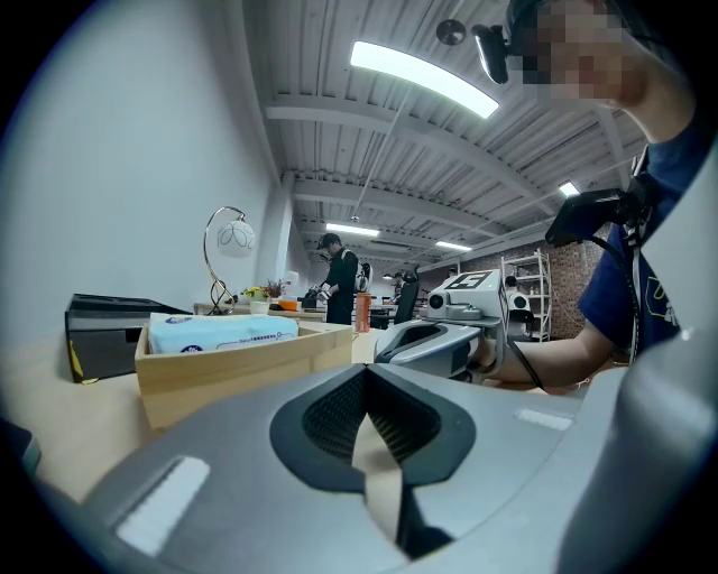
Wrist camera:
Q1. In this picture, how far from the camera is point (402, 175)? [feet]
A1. 8.5 feet

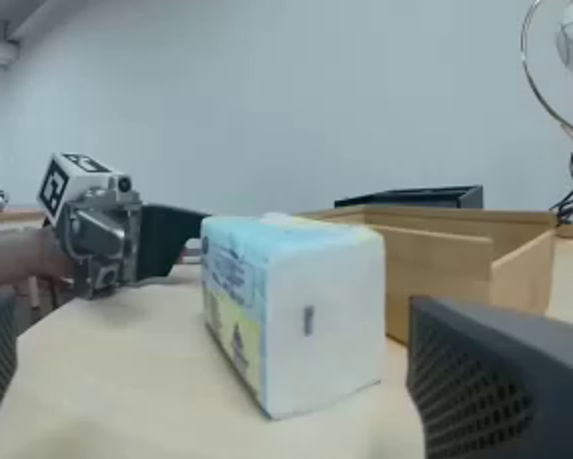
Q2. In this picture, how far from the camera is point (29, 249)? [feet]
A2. 0.9 feet

